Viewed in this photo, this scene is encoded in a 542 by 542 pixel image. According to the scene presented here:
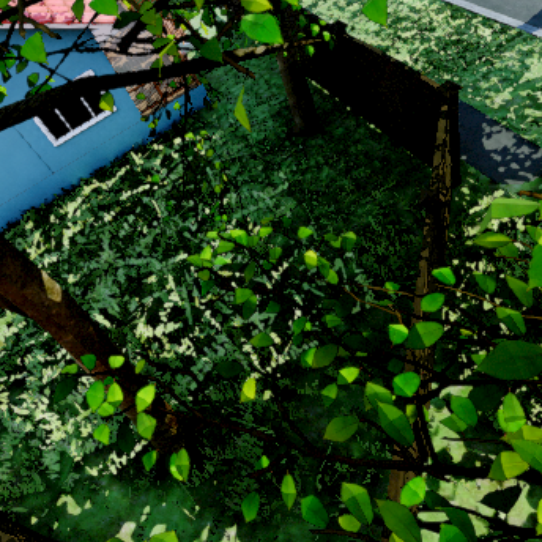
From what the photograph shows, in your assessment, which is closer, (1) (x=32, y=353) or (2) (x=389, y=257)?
(2) (x=389, y=257)

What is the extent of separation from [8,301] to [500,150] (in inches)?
391

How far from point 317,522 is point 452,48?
13.9 m

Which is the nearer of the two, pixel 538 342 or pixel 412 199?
pixel 538 342

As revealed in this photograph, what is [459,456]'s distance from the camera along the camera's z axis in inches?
324

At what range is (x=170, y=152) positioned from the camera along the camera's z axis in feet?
44.8

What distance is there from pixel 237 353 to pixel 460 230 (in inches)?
191

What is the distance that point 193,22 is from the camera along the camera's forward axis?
17797 millimetres

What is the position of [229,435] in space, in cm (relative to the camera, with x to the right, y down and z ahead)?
(-80, 279, 935)

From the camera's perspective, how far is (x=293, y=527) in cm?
825

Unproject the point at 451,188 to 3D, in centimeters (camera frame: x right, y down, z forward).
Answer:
(350, -172, 1032)

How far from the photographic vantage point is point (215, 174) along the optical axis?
506 inches

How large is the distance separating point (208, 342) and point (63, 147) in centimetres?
714

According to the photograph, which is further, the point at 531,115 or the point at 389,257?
the point at 531,115

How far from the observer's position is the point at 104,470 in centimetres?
918

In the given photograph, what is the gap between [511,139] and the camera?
1102cm

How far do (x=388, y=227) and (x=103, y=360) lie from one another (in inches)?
258

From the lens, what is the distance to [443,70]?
41.7 ft

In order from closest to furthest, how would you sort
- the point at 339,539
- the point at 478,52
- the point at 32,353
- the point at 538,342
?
the point at 339,539 → the point at 538,342 → the point at 32,353 → the point at 478,52

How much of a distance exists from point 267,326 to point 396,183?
417 centimetres

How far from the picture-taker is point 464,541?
1315mm

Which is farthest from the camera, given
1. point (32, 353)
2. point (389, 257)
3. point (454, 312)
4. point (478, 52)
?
point (478, 52)

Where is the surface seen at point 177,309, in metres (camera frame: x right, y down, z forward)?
(-2.10, 0.77, 11.11)
